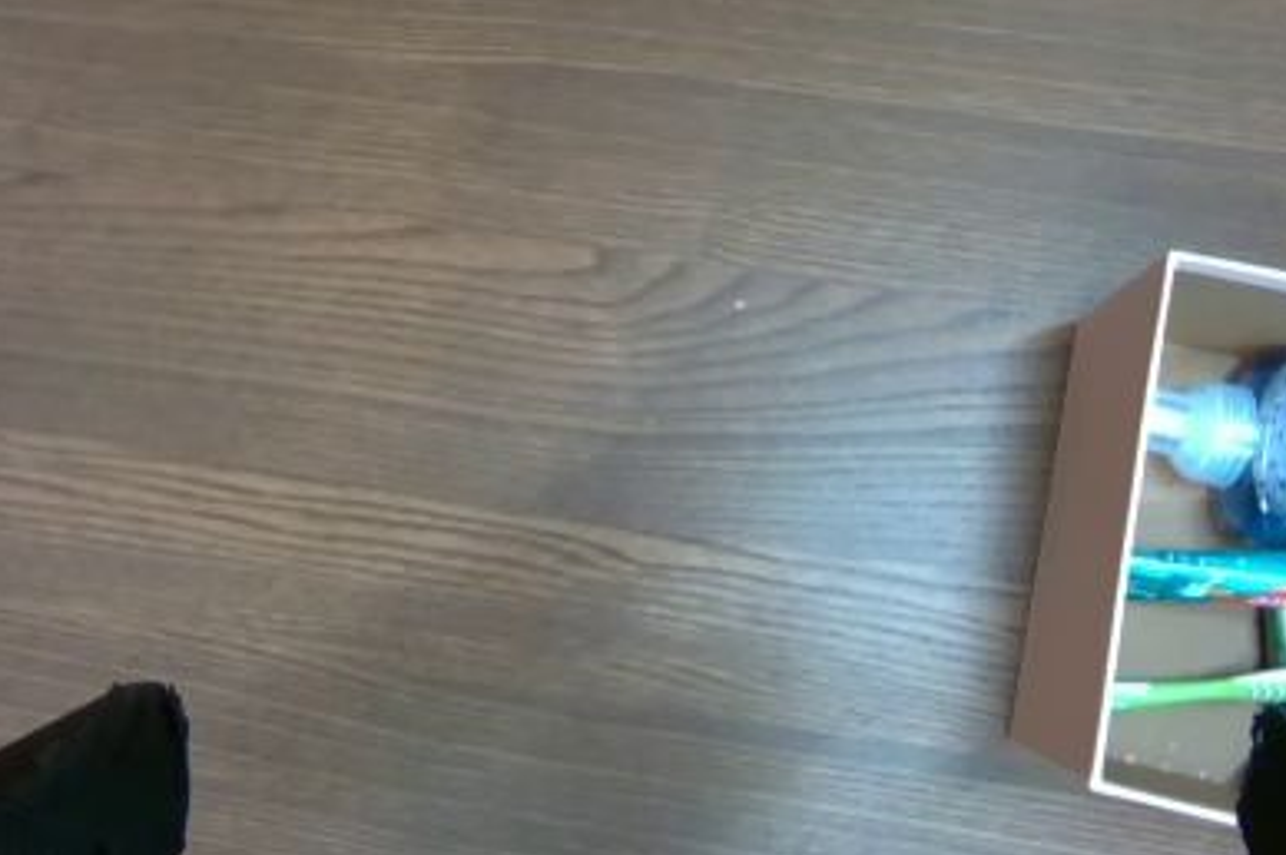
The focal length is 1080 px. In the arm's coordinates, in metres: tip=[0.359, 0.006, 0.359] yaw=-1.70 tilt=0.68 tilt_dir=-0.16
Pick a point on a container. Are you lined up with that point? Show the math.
Container: pixel (1095, 558)
Where the gripper would land, going straight down: (709, 638)
Gap right in the image ~ 0.139 m
Gap up in the image ~ 0.031 m
Image right, in the arm's axes = (cos(yaw), sin(yaw)) = (cos(-1.70), sin(-1.70)) = (-0.129, -0.992)
Image up, in the arm's axes = (-sin(yaw), cos(yaw)) = (0.992, -0.129)
Move = gap right * image right + gap up * image up = 0.139 * (-0.129, -0.992) + 0.031 * (0.992, -0.129) = (0.013, -0.142) m
Target = tip + move = (0.359, 0.006) + (0.013, -0.142) = (0.372, -0.136) m
Length of the move = sqrt(0.013**2 + (-0.142)**2) = 0.143 m
Lined up (within 0.02 m)? 0.143 >= 0.02, so no
